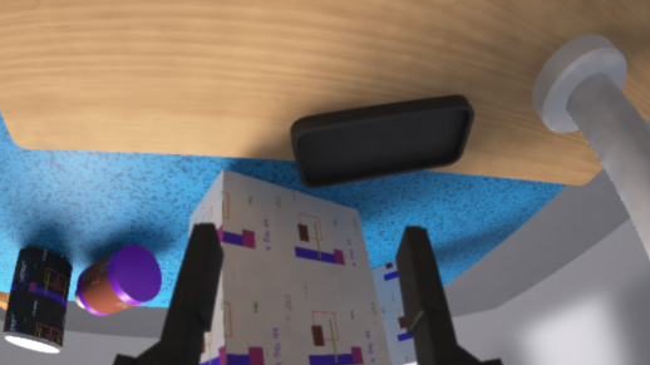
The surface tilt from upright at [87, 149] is 88 degrees.
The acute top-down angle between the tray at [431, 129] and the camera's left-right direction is 5 degrees.
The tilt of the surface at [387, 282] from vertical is 0 degrees.
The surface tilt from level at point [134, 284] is 90 degrees.
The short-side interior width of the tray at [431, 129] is 59mm.
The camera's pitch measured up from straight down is 54 degrees.
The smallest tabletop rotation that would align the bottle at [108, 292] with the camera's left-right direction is 29 degrees.
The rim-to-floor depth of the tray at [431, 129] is 8mm.
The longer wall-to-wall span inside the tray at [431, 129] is 123mm.
